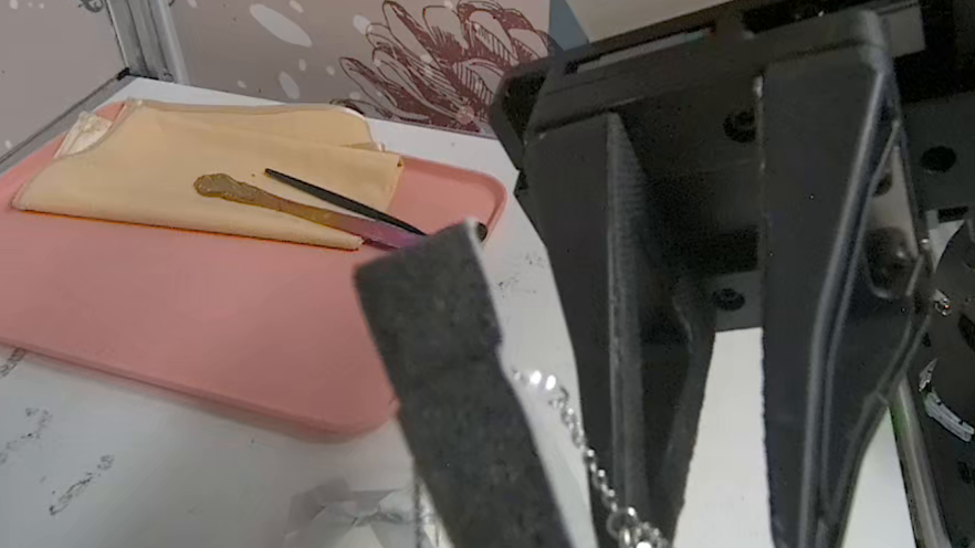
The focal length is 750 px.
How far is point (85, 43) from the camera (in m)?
0.730
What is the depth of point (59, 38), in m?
0.700
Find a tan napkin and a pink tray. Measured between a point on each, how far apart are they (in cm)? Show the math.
Tan napkin: pixel (123, 169), depth ≈ 60.5 cm
Pink tray: pixel (219, 316), depth ≈ 50.9 cm
Difference in the image plane ≈ 16.3 cm
Depth difference = 60.5 − 50.9 = 9.6 cm
Straight-line distance = √(difference in the image plane² + depth difference²) = √(16.3² + 9.6²) = 18.9 cm
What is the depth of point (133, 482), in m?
0.415
